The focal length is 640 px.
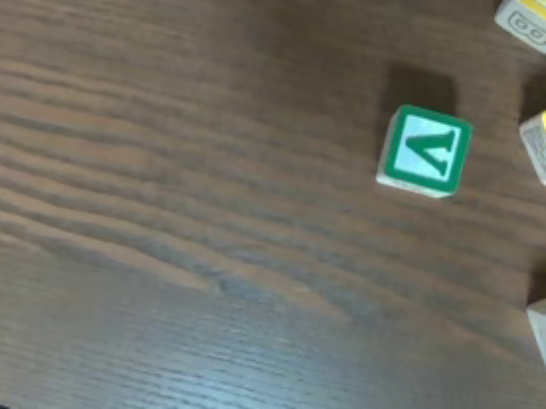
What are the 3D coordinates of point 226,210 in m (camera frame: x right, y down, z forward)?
(-0.020, 0.003, 0.289)

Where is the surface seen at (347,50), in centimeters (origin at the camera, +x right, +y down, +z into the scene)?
(3.4, -6.9, 28.8)

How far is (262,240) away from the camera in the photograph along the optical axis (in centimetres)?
28.7

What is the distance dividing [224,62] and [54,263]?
0.385 feet

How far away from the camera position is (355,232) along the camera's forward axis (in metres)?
0.285

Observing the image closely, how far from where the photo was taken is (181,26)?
294 mm

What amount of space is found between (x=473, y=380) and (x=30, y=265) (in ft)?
0.669

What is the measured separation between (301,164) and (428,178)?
61mm

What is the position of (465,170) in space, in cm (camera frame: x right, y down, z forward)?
(8.7, -1.5, 28.2)

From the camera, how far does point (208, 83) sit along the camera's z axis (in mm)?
292

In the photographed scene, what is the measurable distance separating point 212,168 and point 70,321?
0.304 ft

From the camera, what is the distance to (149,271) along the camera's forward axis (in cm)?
29.1

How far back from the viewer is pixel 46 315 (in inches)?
11.54

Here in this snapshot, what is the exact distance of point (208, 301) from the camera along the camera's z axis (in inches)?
11.34

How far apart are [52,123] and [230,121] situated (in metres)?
0.080

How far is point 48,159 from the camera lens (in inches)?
11.65

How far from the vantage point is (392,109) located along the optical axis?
0.937 ft

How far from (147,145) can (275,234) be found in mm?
70
